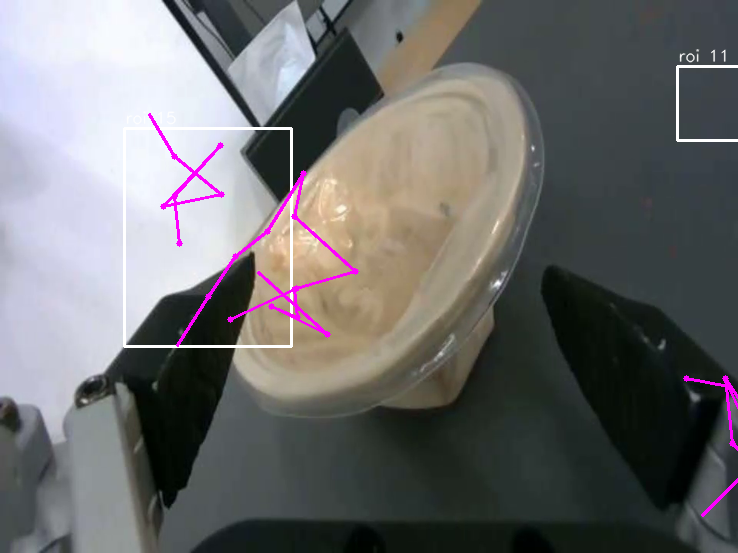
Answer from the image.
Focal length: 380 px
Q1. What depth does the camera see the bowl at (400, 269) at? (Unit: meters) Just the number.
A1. 0.196

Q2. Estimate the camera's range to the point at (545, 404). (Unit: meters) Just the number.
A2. 0.141

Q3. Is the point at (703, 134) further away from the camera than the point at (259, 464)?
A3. No

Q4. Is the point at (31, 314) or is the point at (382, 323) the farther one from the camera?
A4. point at (31, 314)

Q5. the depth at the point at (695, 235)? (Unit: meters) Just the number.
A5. 0.137

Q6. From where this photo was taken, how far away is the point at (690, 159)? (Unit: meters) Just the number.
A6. 0.154

